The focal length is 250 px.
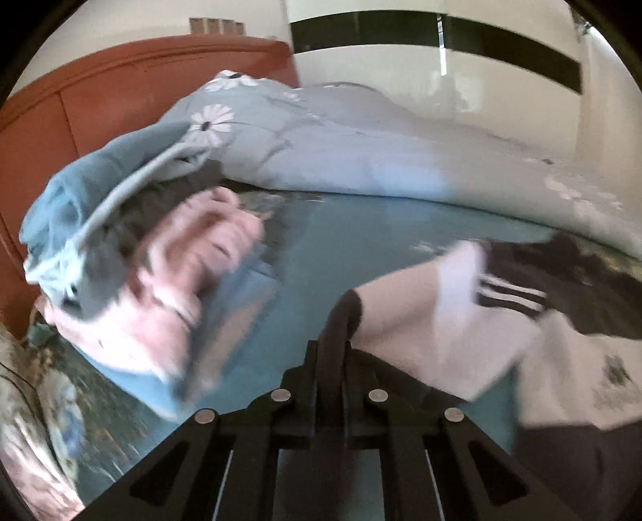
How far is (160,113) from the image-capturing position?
0.498 meters

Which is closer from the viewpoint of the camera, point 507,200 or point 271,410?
point 271,410

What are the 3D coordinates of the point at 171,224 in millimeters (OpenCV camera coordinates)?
(-117, -44, 158)

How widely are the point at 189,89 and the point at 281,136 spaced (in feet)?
1.505

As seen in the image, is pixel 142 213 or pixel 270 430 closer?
pixel 270 430

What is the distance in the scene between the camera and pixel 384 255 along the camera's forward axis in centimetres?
31.7

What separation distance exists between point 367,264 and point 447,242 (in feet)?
0.432

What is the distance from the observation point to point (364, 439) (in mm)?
59

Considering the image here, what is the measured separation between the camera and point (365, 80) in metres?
1.210

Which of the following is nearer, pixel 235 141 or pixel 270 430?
pixel 270 430

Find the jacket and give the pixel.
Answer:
(562, 361)

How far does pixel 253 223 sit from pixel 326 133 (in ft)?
1.588

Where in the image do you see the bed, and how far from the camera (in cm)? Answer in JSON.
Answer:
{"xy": [361, 249], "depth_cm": 33.2}

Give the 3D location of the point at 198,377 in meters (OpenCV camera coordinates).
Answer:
(-0.112, 0.085, 0.186)

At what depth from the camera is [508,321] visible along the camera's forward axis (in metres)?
0.180

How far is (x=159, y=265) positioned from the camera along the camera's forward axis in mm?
147

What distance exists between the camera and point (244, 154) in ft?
1.664

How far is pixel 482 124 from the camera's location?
1119 millimetres

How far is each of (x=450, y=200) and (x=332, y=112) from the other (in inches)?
21.67
